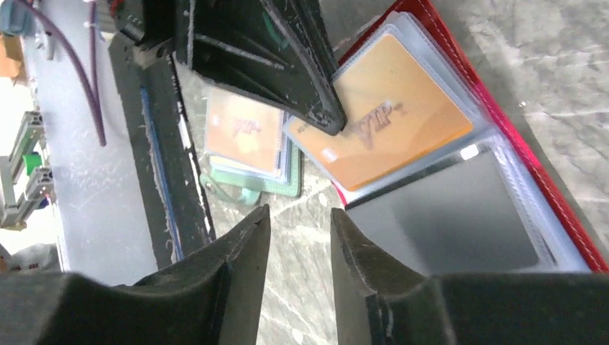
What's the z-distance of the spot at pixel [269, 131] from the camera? roughly 25 centimetres
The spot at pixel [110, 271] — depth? roughly 51 centimetres
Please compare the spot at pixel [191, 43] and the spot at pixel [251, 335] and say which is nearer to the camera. the spot at pixel [251, 335]
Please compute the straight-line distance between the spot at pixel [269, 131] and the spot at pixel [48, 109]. roughly 64 centimetres
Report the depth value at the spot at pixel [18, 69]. roughly 223 centimetres
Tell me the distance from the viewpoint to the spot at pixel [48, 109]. roughly 68 centimetres
